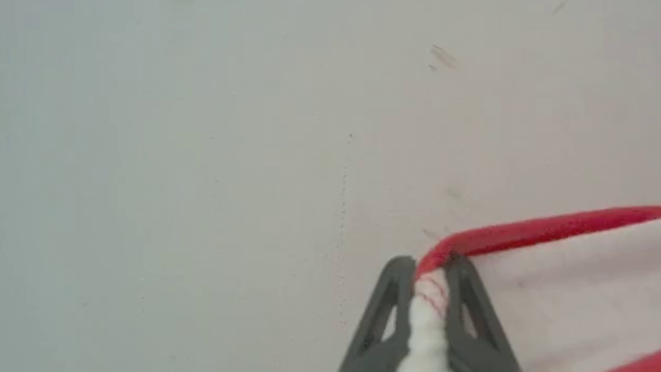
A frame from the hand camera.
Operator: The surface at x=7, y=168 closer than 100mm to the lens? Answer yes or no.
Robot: No.
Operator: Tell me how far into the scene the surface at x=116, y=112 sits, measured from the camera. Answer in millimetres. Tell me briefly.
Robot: Somewhere near 297mm.
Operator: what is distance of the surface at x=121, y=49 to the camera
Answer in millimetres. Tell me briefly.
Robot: The camera is 305mm from the surface at x=121, y=49.
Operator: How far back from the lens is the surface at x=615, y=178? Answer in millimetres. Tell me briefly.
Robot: Depth: 289mm.
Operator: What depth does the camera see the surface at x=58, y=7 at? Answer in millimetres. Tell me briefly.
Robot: 309mm or so.
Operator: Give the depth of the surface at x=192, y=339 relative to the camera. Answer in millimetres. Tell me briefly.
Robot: Close to 296mm.
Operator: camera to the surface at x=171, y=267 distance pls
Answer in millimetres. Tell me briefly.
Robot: It's 294mm away.
